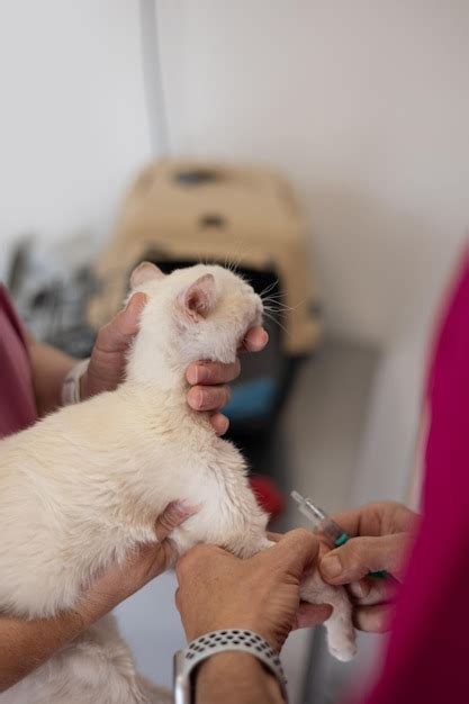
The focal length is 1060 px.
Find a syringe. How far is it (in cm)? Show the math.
Location: (326, 525)
Endpoints: (291, 493), (382, 578)
Span in pixels = sqrt((382 - 291)^2 + (578 - 493)^2) = 125 px
True span ≈ 9.1 cm
Distance from the camera = focal length * true span / span in pixels = 1060 * 9.1 / 125 = 77.2 cm
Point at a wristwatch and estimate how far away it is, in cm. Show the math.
Location: (217, 647)
Endpoints: (174, 667), (272, 649)
Span in pixels = sqrt((272 - 174)^2 + (667 - 649)^2) = 100 px
True span ≈ 5.7 cm
Distance from the camera = focal length * true span / span in pixels = 1060 * 5.7 / 100 = 60.4 cm
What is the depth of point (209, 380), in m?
0.761
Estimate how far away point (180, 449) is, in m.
0.741
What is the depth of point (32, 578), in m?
0.691
